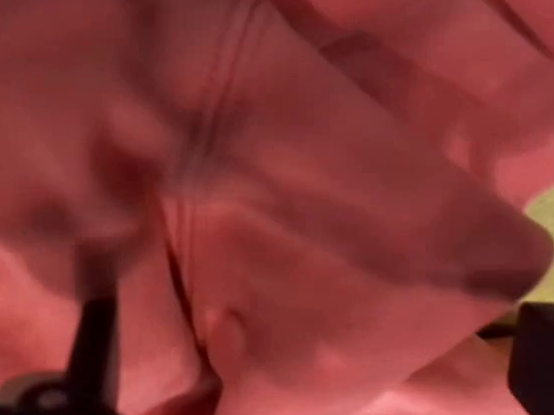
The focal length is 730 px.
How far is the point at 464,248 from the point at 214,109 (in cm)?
6.6

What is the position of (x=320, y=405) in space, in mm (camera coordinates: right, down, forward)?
(10, 47, 174)

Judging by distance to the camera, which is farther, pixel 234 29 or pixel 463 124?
pixel 463 124

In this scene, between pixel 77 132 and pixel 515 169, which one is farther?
pixel 515 169

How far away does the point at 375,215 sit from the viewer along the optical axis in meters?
0.175

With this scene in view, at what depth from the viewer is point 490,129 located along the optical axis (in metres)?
0.217

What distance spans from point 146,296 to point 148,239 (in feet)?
0.043

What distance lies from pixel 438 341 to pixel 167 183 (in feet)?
0.241

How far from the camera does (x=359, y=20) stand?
0.657 feet

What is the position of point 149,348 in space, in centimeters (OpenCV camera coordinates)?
(-3.0, 3.3, 16.7)

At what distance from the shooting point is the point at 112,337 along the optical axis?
5.36 inches

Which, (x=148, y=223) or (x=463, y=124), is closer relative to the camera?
(x=148, y=223)

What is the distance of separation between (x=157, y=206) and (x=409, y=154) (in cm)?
6.0

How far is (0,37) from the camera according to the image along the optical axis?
16.4 cm

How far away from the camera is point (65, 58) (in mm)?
165

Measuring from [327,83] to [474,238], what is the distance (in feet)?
0.163

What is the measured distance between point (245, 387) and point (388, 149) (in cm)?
6.5

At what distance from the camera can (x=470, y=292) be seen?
0.577 feet

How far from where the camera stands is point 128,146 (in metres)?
0.167

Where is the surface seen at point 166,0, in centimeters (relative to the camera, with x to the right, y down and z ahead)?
(-2.7, -5.0, 17.6)

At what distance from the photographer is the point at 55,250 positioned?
15.8 centimetres
